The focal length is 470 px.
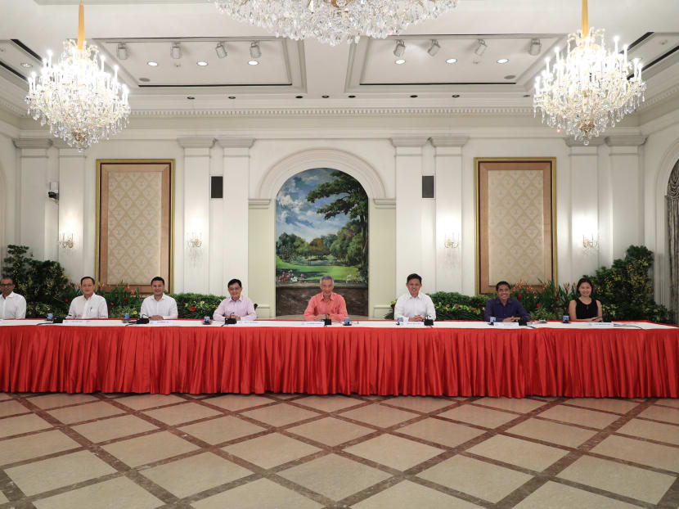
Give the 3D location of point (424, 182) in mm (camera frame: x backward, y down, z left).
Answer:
(-9375, -1444, -1689)

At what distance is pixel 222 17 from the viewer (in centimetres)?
607

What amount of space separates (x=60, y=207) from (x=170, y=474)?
8040mm

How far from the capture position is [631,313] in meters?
8.23

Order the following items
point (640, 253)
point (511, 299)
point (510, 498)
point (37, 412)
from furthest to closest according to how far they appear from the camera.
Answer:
point (640, 253) → point (511, 299) → point (37, 412) → point (510, 498)

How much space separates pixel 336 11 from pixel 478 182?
638 centimetres

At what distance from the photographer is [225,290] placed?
933cm

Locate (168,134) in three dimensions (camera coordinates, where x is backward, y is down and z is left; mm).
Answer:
(-9453, -2411, 3448)

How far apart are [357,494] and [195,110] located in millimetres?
8285

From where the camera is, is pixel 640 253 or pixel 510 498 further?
pixel 640 253

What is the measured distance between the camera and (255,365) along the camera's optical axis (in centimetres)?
500

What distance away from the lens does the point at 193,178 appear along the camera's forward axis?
940cm

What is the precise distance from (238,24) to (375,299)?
548cm

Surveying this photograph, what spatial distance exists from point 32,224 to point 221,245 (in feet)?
12.3

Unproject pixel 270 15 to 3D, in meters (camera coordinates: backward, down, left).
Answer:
(-3.67, -1.87, 0.54)

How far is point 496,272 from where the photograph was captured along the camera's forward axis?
9.29 meters

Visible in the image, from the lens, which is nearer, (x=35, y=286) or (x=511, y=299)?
(x=511, y=299)

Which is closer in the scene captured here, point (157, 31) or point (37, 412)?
point (37, 412)

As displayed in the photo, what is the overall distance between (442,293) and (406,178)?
2.37 meters

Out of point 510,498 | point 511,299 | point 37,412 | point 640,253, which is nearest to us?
point 510,498

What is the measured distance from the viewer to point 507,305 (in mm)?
5973

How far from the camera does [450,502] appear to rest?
280 cm

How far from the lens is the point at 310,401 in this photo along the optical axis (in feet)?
15.8
